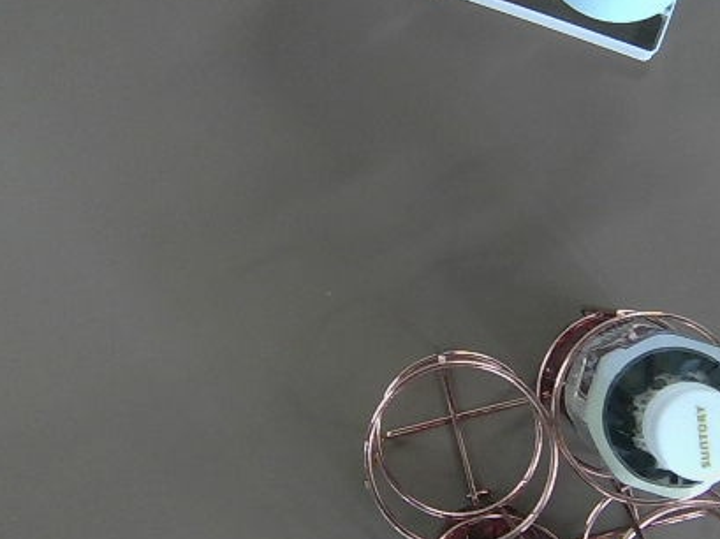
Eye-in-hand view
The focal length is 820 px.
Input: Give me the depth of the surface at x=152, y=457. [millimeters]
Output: 485mm
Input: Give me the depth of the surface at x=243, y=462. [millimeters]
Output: 481mm
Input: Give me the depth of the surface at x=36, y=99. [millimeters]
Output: 499mm
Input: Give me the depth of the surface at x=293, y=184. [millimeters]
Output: 485mm
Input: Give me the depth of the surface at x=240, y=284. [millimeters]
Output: 485mm
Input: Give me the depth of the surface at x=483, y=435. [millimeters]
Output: 470mm
